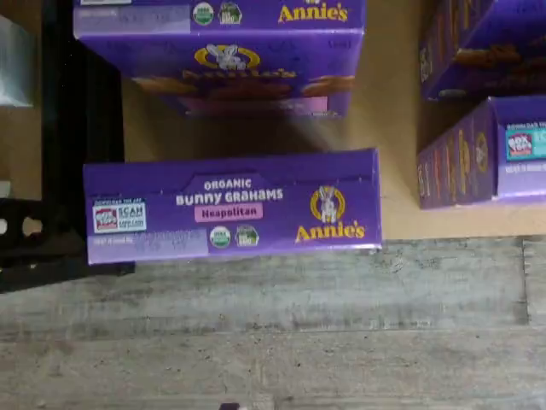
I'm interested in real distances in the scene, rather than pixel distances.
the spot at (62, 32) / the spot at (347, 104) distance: 226 mm
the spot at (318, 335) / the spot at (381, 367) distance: 66 mm
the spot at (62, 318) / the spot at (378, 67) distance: 390 mm
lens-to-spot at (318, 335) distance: 497 mm
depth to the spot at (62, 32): 399 mm
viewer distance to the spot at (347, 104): 375 mm
